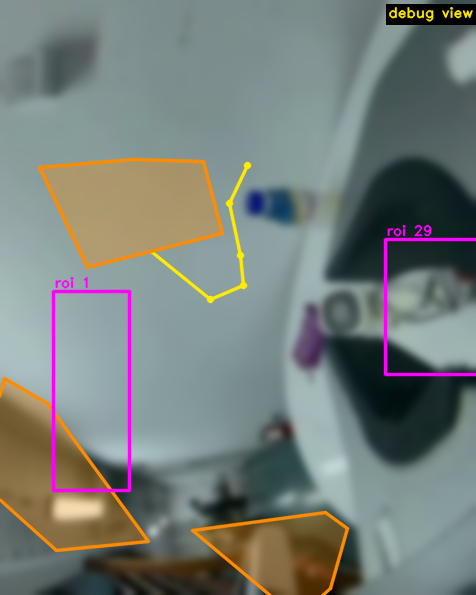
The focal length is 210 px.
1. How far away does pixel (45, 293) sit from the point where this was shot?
47.4 cm
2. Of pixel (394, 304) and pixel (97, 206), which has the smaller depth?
pixel (394, 304)
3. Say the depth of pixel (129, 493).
280.2 cm
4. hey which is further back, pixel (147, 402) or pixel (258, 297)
pixel (147, 402)
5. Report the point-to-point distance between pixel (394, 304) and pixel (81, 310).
75.8 cm
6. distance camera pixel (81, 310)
54.7 cm
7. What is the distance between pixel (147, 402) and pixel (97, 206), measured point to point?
102.7 cm
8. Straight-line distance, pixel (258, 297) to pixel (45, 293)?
65.1 cm
